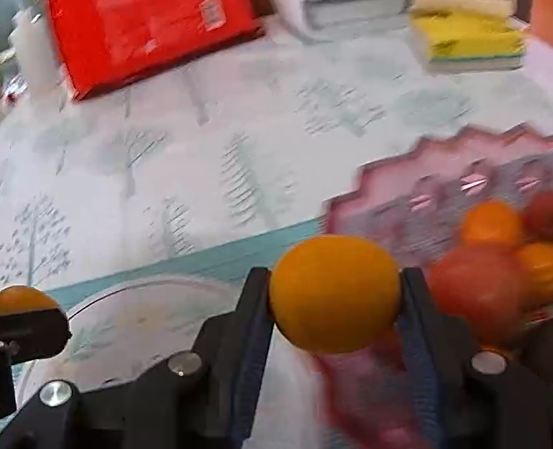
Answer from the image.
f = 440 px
(1) closest to cam between the spot at (80, 346) and the spot at (267, 177)? Return JSON.
Solution: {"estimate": "spot at (80, 346)"}
(2) The spot at (25, 148) nearer to the lens than the spot at (349, 333)? Return JSON.
Solution: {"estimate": false}
(3) How far is the spot at (517, 113) from me, looking through this camera? Give it in cm. No need to be exact. Return JSON.
Solution: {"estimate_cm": 40}
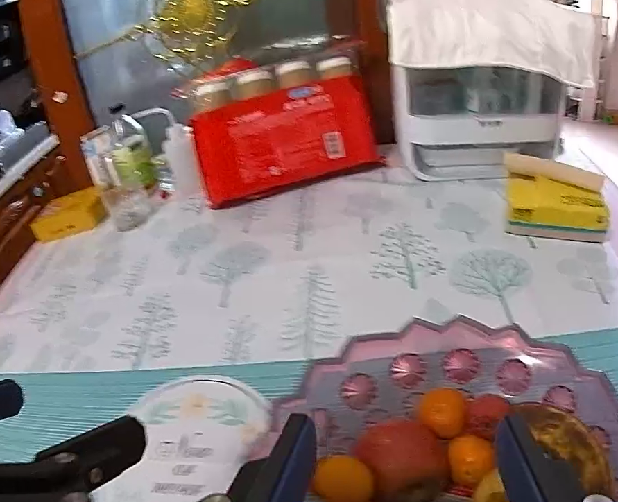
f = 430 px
(4) closest to cam between the spot at (195, 341) and the spot at (608, 141)? Return JSON.
Solution: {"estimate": "spot at (195, 341)"}
(5) The spot at (560, 107) nearer to the lens than the spot at (573, 304)? Return JSON.
Solution: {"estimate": false}
(6) How far is the spot at (265, 240) from me, looking through this camera? Give it in cm. No need to be exact. Return JSON.
Solution: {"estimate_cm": 59}
